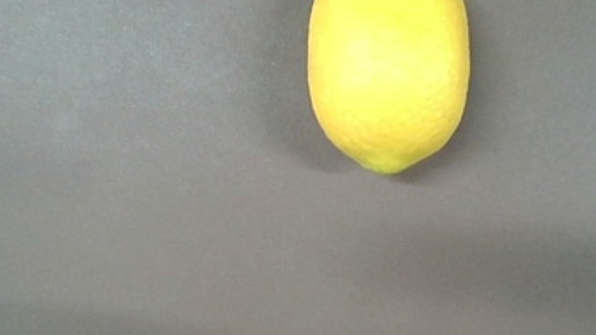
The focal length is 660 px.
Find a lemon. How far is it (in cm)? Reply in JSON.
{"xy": [389, 36], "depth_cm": 22.4}
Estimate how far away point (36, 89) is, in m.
0.292
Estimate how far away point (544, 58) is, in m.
0.282
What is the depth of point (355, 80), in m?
0.229
